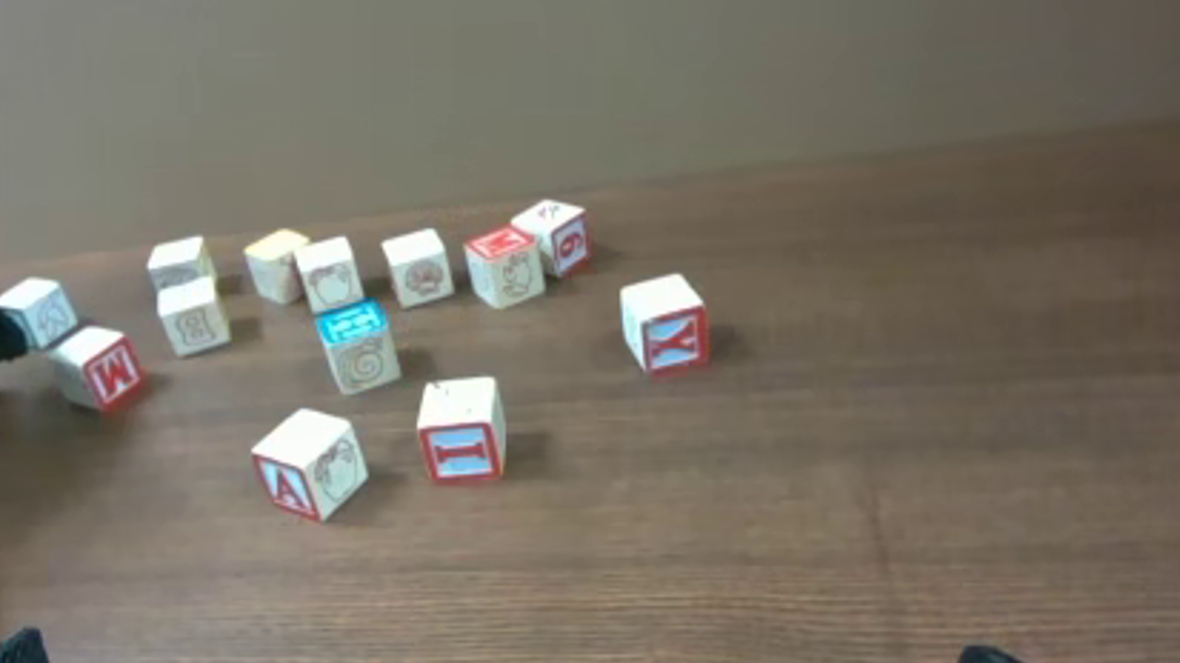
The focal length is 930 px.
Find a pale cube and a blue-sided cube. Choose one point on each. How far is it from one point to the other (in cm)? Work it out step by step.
Pale cube: at (661, 307), depth ≈ 40.2 cm
Blue-sided cube: at (355, 330), depth ≈ 43.2 cm
Offset in the image plane ≈ 13.7 cm
Depth offset = 43.2 − 40.2 = 3.0 cm
Straight-line distance = √(offset in the image plane² + depth offset²) = √(13.7² + 3.0²) = 14.0 cm
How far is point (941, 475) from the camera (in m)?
0.329
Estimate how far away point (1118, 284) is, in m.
0.406
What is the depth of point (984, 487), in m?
0.320
